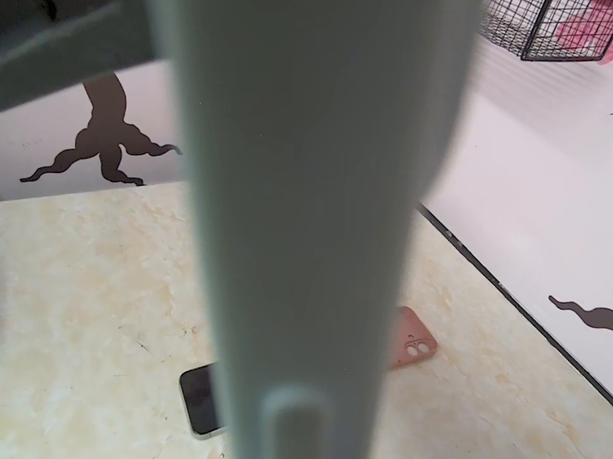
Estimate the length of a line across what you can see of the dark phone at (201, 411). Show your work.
Real size: about 6.6 cm
Edge pixels: (193, 369), (206, 436)
Apparent size = sqrt((206 - 193)^2 + (436 - 369)^2) = 68 px
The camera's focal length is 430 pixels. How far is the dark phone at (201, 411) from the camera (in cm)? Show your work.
Depth = focal length * real size / apparent size = 430 * 6.6 / 68 = 41.7 cm
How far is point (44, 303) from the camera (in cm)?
50.5
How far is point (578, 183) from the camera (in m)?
0.602
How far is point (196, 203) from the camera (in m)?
0.034
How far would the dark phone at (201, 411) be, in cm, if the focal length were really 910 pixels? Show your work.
Depth = focal length * real size / apparent size = 910 * 6.6 / 68 = 88.3 cm
